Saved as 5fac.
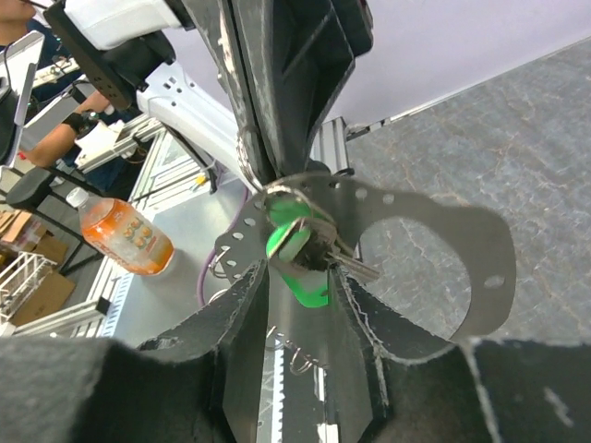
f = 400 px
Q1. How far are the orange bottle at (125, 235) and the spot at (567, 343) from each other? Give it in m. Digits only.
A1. 0.631

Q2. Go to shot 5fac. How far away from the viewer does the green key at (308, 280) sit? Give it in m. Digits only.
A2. 0.142

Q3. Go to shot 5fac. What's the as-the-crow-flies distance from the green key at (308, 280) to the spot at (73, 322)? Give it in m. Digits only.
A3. 0.778

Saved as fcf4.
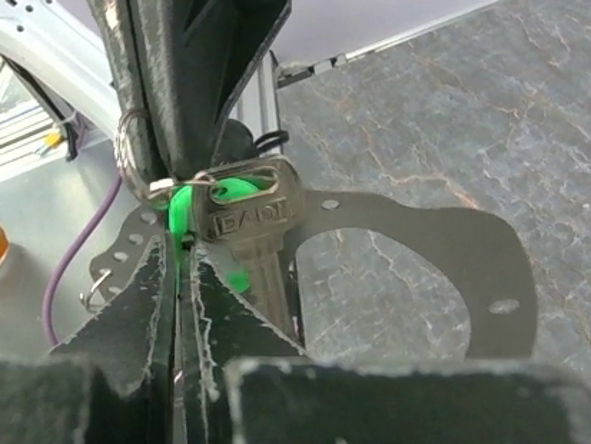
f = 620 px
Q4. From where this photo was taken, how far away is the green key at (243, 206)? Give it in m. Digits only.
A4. 0.147

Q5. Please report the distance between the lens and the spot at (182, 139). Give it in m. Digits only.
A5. 0.139

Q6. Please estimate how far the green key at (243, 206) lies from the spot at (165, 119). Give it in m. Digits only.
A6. 0.028

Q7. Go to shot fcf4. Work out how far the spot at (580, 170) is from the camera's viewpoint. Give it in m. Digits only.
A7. 0.529

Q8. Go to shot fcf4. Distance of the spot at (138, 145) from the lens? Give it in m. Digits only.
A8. 0.139

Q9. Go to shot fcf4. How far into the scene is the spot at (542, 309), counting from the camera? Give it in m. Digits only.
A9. 0.469

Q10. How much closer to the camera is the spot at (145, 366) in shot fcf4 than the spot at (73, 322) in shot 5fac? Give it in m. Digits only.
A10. 0.694

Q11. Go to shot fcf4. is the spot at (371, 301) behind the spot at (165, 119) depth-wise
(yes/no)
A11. yes

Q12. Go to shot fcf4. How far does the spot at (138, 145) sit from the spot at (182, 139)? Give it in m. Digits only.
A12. 0.011

